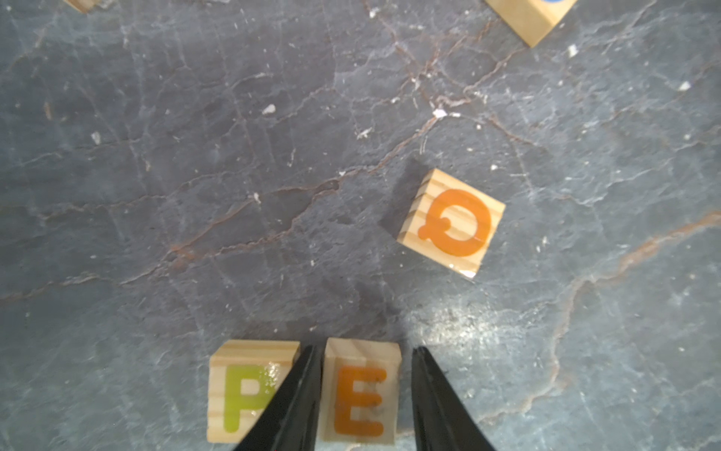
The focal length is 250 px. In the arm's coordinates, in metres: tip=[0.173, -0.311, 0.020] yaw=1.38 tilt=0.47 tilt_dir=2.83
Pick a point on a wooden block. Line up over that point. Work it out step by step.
Wooden block: at (361, 365)
Going straight down, the gripper lands at: (364, 361)
Error right in the picture ≈ -0.001 m
Error up in the picture ≈ 0.000 m
Picture right, in the arm's axes = (cos(yaw), sin(yaw)) = (cos(1.38), sin(1.38)) = (0.190, 0.982)
Picture up, in the arm's axes = (-sin(yaw), cos(yaw)) = (-0.982, 0.190)
Move = error right * picture right + error up * picture up = -0.001 * (0.190, 0.982) + 0.000 * (-0.982, 0.190) = (0.000, -0.001) m
New position = tip + move = (0.173, -0.311) + (0.000, -0.001) = (0.173, -0.312) m
Distance to move = sqrt(0.000^2 + (-0.001)^2) = 0.001 m
Lined up before moving (within 0.02 m)? 0.001 < 0.02, so yes
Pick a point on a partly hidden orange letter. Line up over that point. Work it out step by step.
Partly hidden orange letter: at (349, 398)
Going straight down, the gripper lands at: (364, 361)
Error right in the picture ≈ -0.006 m
Error up in the picture ≈ -0.011 m
Picture right, in the arm's axes = (cos(yaw), sin(yaw)) = (cos(1.38), sin(1.38)) = (0.190, 0.982)
Picture up, in the arm's axes = (-sin(yaw), cos(yaw)) = (-0.982, 0.190)
Move = error right * picture right + error up * picture up = -0.006 * (0.190, 0.982) + (-0.011) * (-0.982, 0.190) = (0.010, -0.008) m
New position = tip + move = (0.173, -0.311) + (0.010, -0.008) = (0.183, -0.319) m
Distance to move = sqrt(0.010^2 + (-0.008)^2) = 0.013 m
Lined up before moving (within 0.02 m)? 0.013 < 0.02, so yes
